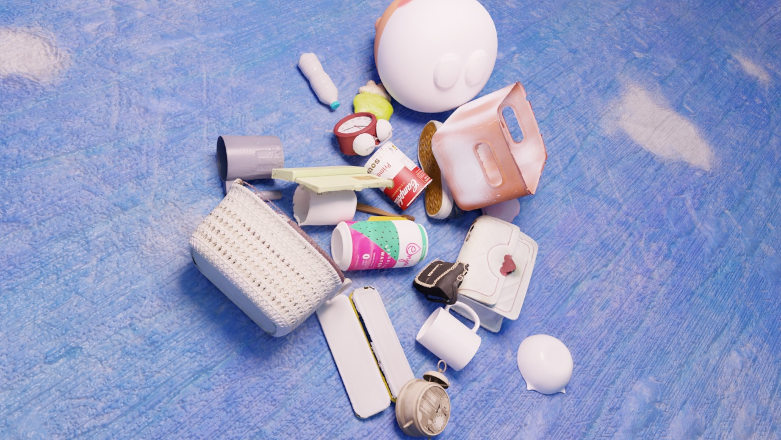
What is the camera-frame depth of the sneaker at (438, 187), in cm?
118.6
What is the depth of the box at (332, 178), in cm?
102.3
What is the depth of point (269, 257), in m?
0.820
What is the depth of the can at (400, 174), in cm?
112.4
